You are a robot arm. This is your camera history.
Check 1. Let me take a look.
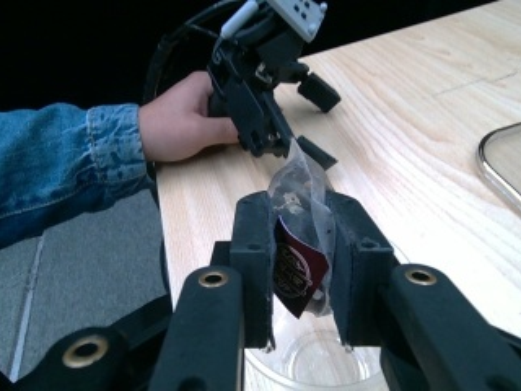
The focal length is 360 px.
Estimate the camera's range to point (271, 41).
25.4 centimeters.
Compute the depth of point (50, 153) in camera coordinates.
27.8 centimeters.
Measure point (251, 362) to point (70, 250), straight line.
123.4 centimeters.
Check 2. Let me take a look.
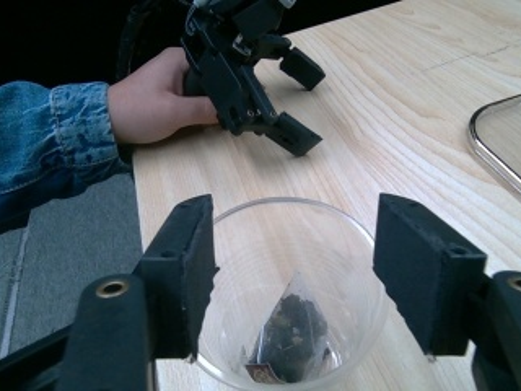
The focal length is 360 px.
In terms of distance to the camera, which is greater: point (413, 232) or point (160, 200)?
Point (160, 200).
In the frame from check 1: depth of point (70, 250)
124.4 centimeters.
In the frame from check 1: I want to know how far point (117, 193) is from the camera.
31.0 centimeters.
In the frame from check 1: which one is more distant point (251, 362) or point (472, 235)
Point (472, 235).
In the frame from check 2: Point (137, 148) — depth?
32.3 centimeters.
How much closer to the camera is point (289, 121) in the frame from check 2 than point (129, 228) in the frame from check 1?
101.4 centimeters.
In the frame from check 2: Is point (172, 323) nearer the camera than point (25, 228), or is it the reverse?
Point (172, 323).
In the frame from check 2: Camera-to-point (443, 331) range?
7.4 centimeters.
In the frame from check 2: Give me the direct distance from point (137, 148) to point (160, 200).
7.3 centimeters.
